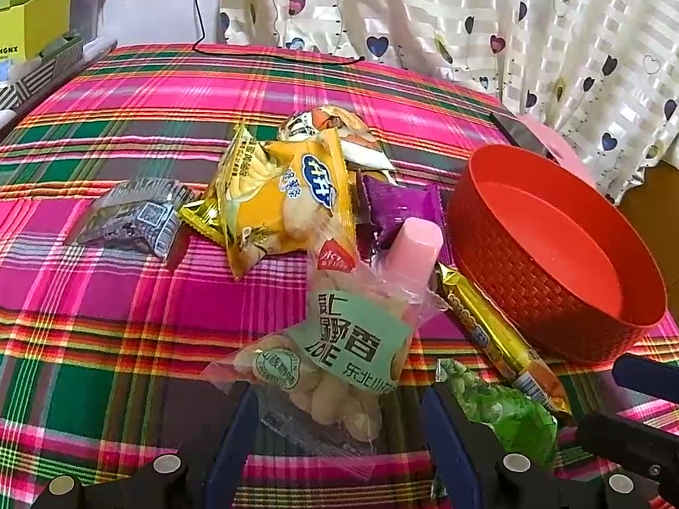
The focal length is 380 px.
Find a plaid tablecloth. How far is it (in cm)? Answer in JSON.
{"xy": [35, 350], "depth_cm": 15.5}
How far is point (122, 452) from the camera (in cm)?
14.0
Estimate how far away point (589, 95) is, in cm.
70.1
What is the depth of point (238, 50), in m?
0.52
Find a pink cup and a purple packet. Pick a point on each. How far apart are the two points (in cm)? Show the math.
Pink cup: pixel (415, 256), depth ≈ 21.7 cm
Purple packet: pixel (400, 204), depth ≈ 23.9 cm
Offset in the image plane ≈ 3.7 cm
Depth offset = 23.9 - 21.7 = 2.2 cm
Total distance = sqrt(offset in the image plane^2 + depth offset^2) = sqrt(3.7^2 + 2.2^2) = 4.3 cm
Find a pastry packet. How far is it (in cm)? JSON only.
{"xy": [333, 125], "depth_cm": 26.9}
